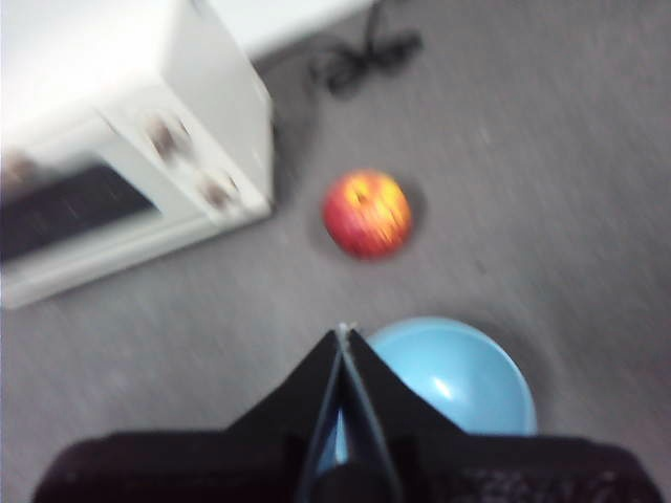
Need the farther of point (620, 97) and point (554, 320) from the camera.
Point (620, 97).
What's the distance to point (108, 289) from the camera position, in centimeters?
55.0 centimeters.
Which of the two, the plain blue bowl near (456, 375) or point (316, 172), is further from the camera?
Point (316, 172).
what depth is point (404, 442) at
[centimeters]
6.5 centimeters.
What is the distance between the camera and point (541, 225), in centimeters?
38.7 centimeters.
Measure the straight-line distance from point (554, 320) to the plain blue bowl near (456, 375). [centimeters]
8.3 centimeters.
